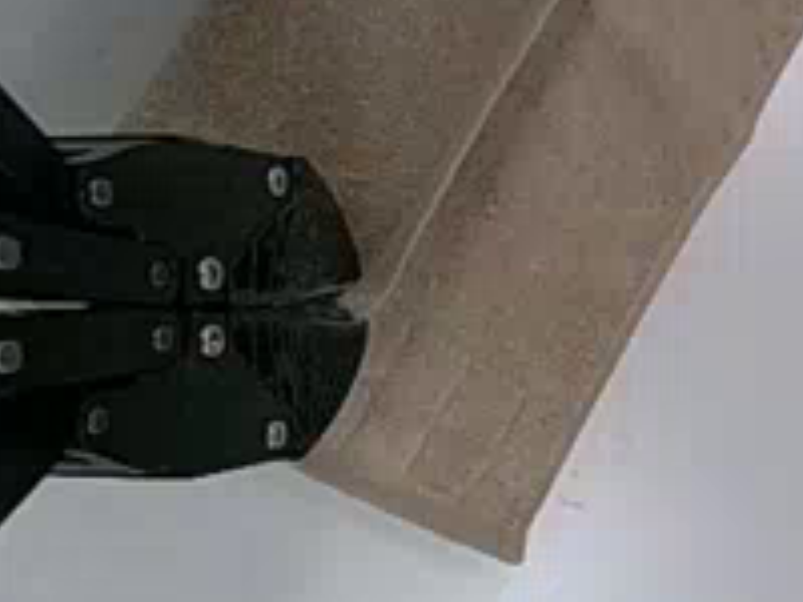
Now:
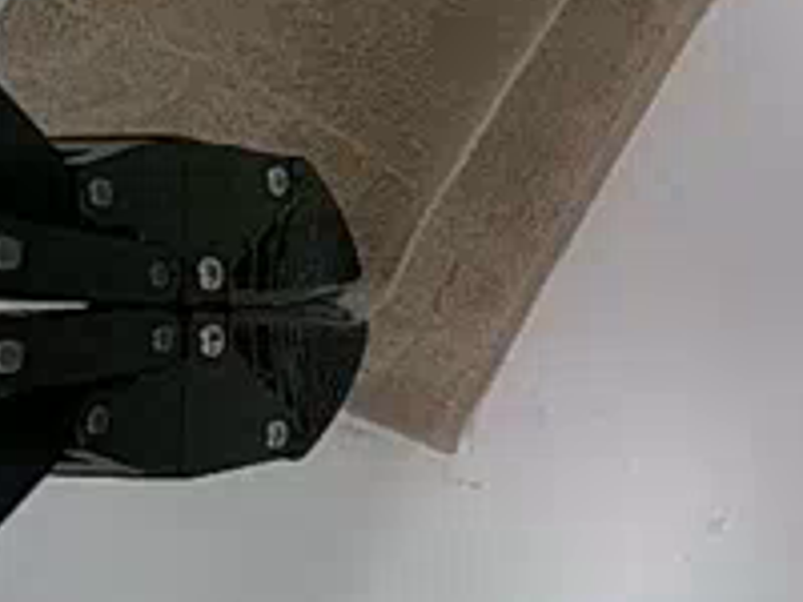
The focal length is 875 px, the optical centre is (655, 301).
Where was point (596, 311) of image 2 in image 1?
[668, 355]
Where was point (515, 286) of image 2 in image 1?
[612, 337]
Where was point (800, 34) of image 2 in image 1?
out of view
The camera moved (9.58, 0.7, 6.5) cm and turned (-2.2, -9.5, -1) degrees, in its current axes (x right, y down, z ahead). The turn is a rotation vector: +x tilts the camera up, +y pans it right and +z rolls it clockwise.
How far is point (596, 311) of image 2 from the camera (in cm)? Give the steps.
Same point in image 1: (668, 355)
Lens distortion: small
With the camera's turn undone = (668, 355) rotated by (2.2, 9.5, 1) degrees = (814, 323)
Disparity in x = 814 - 596 = 218 px
Pixels from centre = 814 - 655 = 159 px
Depth = (focal length * move right - pixels from centre * move ahead) / disparity = (875 * 9.58 - 159 * 6.5) / 218 = (8382.5 - 1033.5) / 218 = 7349 / 218 = 33.7 cm
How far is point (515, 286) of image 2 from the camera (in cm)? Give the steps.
Same point in image 1: (612, 337)
Lens distortion: small
With the camera's turn undone = (612, 337) rotated by (2.2, 9.5, 1) degrees = (757, 304)
Disparity in x = 757 - 515 = 242 px
Pixels from centre = 757 - 655 = 102 px
Depth = (focal length * move right - pixels from centre * move ahead) / disparity = (875 * 9.58 - 102 * 6.5) / 242 = (8382.5 - 663) / 242 = 7719.5 / 242 = 31.9 cm
